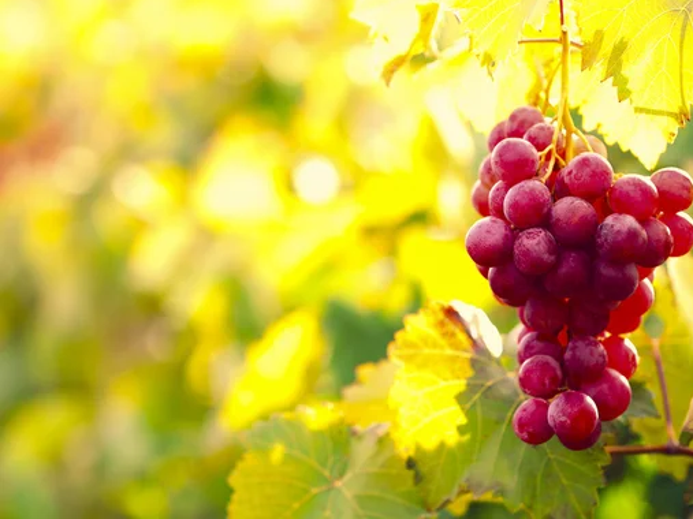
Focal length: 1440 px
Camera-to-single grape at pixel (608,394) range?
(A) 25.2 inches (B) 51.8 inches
(A) 25.2 inches
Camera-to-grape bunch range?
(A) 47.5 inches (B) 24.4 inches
(B) 24.4 inches
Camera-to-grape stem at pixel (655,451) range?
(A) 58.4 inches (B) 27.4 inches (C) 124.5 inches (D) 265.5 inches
(B) 27.4 inches
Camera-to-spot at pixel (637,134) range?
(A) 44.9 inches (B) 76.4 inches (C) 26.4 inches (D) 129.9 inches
(C) 26.4 inches
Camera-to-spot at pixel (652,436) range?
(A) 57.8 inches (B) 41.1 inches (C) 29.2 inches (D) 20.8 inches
(C) 29.2 inches
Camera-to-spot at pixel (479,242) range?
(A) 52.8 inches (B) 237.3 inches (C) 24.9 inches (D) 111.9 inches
(C) 24.9 inches
